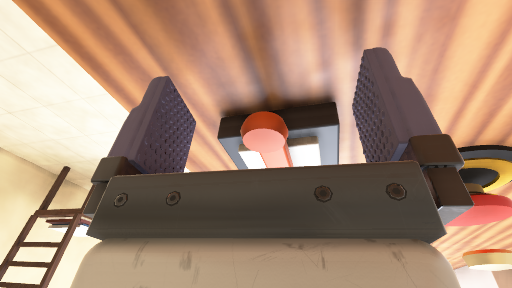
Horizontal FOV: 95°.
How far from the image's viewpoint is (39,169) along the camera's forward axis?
2.382 meters

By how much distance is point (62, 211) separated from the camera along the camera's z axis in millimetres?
1992

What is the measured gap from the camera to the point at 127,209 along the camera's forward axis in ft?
0.232

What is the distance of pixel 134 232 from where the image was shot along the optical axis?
66 mm

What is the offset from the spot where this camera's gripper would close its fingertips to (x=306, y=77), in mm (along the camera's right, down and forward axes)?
(28, -15, 25)

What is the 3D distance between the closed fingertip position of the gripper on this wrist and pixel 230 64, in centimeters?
3.7

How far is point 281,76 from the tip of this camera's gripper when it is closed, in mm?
32

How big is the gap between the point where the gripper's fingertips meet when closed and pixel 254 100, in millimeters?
46

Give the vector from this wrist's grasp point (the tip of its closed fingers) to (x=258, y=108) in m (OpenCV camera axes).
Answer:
(-0.003, 0.001, 0.052)

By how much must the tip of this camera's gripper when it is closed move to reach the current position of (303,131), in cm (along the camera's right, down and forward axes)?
(2.9, 2.0, 3.7)

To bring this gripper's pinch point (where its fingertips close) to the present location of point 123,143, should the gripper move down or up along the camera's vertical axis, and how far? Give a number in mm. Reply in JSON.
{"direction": "down", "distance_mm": 28}

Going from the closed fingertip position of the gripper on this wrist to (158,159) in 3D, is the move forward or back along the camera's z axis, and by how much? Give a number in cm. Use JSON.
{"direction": "back", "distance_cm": 2.2}

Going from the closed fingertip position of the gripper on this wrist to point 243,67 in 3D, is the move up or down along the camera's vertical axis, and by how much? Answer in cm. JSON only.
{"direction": "up", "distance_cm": 2.1}

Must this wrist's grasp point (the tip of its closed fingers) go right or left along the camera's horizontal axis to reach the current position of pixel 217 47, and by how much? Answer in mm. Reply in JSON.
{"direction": "left", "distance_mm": 28}

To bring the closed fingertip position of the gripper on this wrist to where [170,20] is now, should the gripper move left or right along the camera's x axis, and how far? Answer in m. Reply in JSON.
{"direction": "left", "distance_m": 0.051}

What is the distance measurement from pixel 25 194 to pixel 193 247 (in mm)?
3134

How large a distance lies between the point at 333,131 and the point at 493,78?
10.0 cm

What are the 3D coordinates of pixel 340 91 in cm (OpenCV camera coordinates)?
(5.8, -3.6, 16.1)

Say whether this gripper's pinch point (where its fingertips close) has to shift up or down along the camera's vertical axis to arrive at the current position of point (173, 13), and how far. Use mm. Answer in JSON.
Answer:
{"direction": "up", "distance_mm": 41}

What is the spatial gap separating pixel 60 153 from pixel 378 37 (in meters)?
2.731
